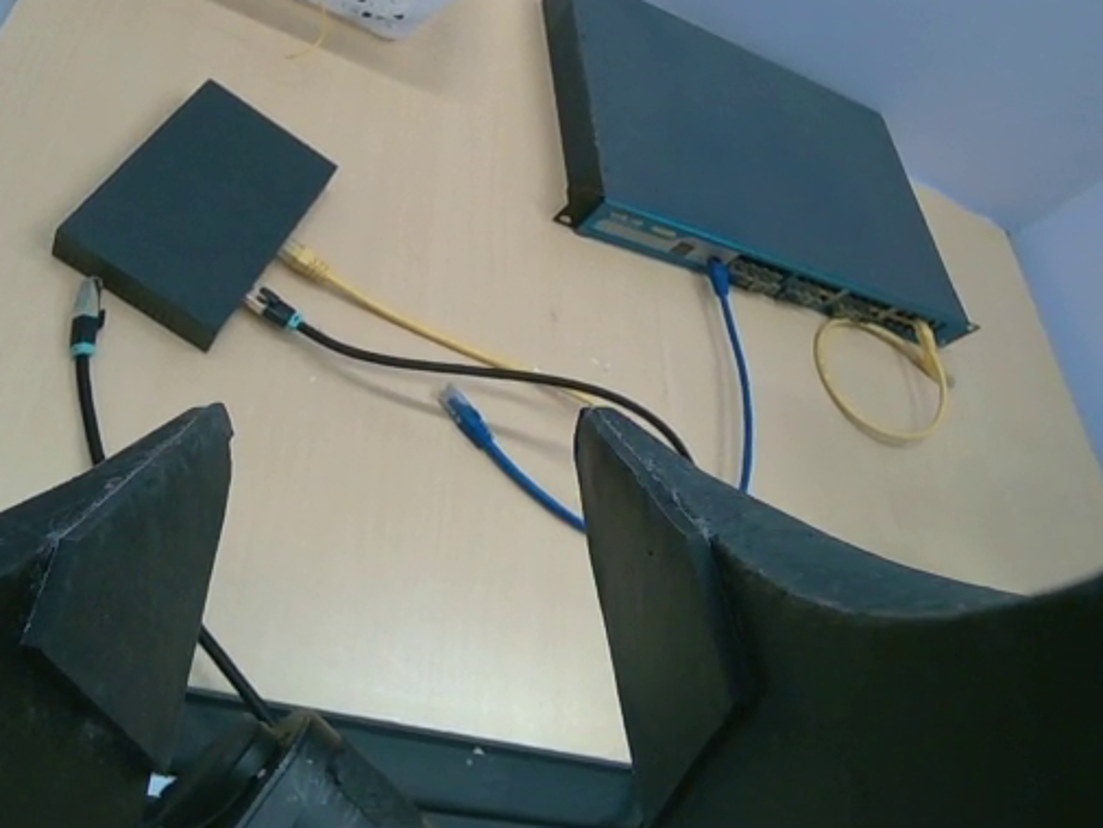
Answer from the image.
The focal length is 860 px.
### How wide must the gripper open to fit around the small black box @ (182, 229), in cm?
9.6 centimetres

